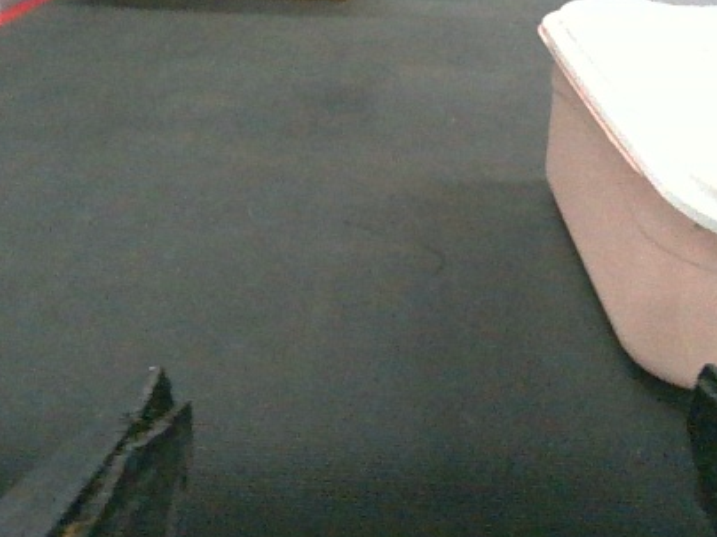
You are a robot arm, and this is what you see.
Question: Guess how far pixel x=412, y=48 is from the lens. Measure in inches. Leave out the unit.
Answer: 38.4

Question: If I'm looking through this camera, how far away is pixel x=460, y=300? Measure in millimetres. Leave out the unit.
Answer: 487

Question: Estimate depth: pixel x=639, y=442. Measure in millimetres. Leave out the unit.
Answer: 388

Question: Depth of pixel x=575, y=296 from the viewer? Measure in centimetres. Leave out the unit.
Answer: 48.9

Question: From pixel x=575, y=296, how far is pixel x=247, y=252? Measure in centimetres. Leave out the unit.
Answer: 23.8

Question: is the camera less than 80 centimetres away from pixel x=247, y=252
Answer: yep

